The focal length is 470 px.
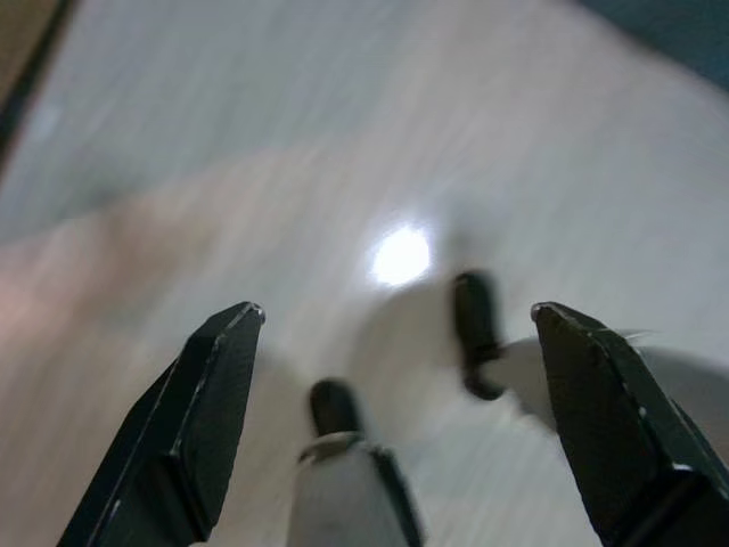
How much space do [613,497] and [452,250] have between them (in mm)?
615

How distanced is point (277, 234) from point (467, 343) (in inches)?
12.18

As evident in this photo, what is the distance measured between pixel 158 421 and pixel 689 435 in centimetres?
8.0

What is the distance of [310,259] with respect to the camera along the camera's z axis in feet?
2.17

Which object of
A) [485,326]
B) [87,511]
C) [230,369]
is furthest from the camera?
[485,326]

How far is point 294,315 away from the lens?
25.97 inches

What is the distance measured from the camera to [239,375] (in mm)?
96

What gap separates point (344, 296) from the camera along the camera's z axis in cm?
66.5

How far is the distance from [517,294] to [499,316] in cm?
4.4

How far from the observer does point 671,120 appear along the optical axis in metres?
0.82

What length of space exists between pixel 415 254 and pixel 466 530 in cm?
42.6

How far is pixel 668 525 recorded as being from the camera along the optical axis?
0.226 ft

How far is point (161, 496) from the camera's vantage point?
0.222 feet

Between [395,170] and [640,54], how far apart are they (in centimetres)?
52.7

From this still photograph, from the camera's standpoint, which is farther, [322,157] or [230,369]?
[322,157]

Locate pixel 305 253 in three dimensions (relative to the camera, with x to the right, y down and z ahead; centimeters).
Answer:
(-9.3, -2.4, 66.2)

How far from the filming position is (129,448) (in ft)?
0.22

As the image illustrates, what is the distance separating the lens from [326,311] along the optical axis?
0.66 metres

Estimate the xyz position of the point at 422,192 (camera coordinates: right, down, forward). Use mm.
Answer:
(75, -114, 679)

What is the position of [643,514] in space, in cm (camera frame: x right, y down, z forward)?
(4.2, 3.8, 7.1)

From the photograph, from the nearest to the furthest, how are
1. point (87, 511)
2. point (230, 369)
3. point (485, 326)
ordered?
1. point (87, 511)
2. point (230, 369)
3. point (485, 326)

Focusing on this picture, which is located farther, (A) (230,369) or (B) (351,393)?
(B) (351,393)

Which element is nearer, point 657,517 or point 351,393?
point 657,517
